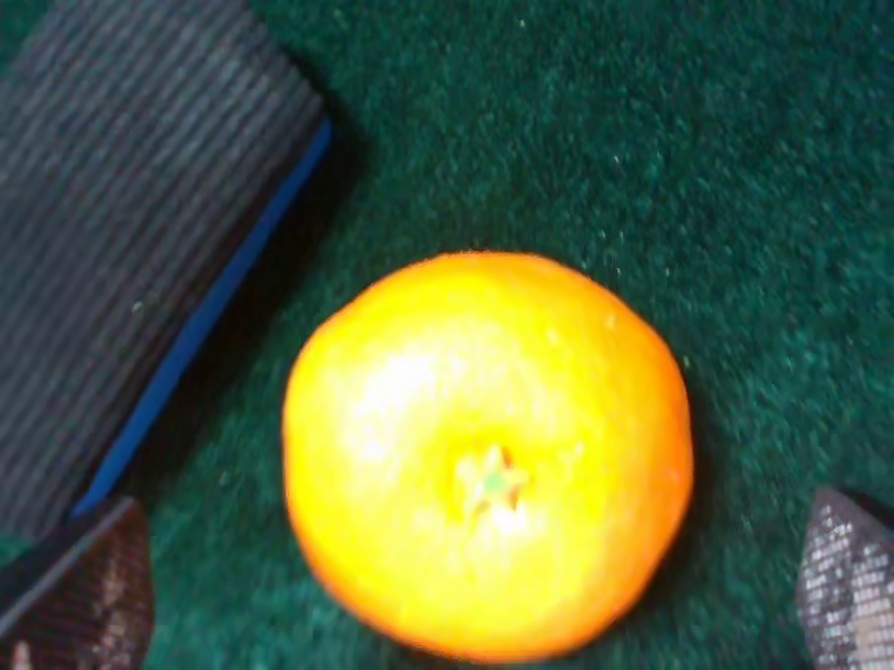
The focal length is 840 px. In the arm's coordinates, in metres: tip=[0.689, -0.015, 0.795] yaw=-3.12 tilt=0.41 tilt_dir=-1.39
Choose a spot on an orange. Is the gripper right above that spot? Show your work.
Orange: at (488, 452)
Going straight down, the gripper lands at: (478, 537)
Offset right in the image ~ 0.002 m
Offset up in the image ~ 0.013 m
Image right, in the arm's axes = (cos(yaw), sin(yaw)) = (cos(-3.12), sin(-3.12)) = (-1.000, -0.022)
Image up, in the arm's axes = (-sin(yaw), cos(yaw)) = (0.022, -1.000)
Move = offset right * image right + offset up * image up = 0.002 * (-1.000, -0.022) + 0.013 * (0.022, -1.000) = (-0.002, -0.013) m
Target = tip + move = (0.689, -0.015) + (-0.002, -0.013) = (0.687, -0.028) m
Length of the move = sqrt((-0.002)**2 + (-0.013)**2) = 0.013 m
Lined up (within 0.02 m)? 0.013 < 0.02, so yes
